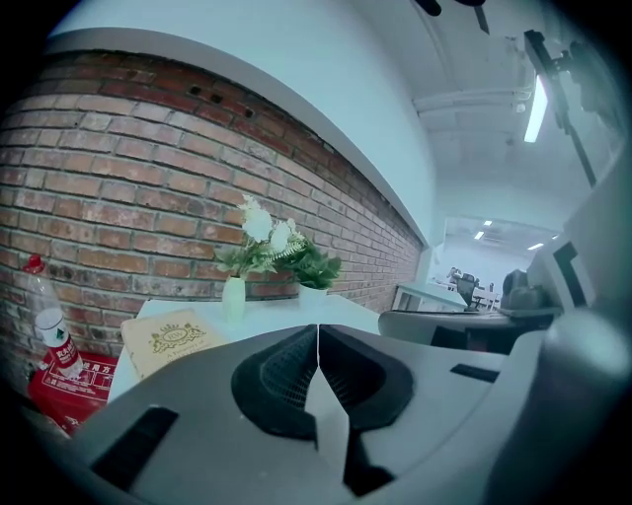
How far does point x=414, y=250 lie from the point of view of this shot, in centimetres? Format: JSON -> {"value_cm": 198.7}
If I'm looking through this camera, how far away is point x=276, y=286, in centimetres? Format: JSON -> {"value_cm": 55.5}
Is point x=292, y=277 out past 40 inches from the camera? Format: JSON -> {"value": false}
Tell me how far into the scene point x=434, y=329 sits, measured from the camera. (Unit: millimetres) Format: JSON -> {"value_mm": 82}
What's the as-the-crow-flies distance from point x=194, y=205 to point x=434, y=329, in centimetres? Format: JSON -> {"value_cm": 52.6}
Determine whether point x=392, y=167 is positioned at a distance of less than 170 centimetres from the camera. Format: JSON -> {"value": true}
